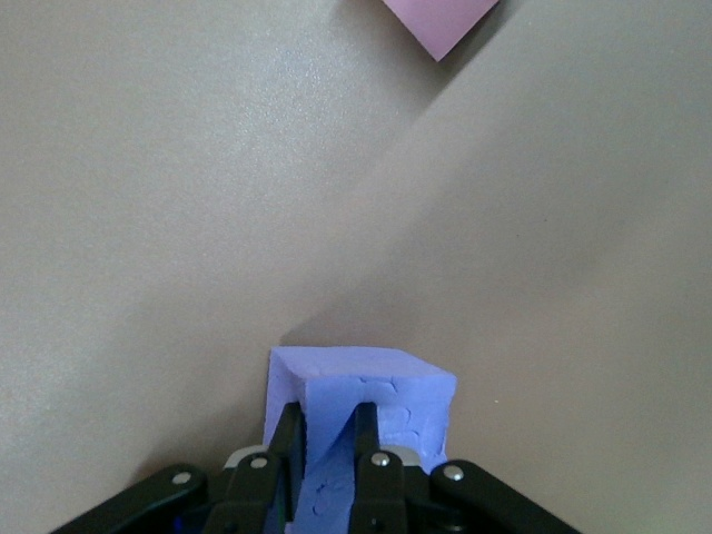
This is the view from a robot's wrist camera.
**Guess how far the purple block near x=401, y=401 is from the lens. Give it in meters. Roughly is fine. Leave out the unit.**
0.16

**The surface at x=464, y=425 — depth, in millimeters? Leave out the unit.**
226

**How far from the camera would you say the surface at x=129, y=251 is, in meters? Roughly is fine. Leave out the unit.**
0.19

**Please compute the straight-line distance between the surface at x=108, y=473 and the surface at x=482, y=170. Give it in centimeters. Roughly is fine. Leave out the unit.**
23

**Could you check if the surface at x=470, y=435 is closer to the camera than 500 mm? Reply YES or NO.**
YES.

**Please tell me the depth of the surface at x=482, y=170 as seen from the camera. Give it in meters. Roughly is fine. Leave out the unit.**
0.22

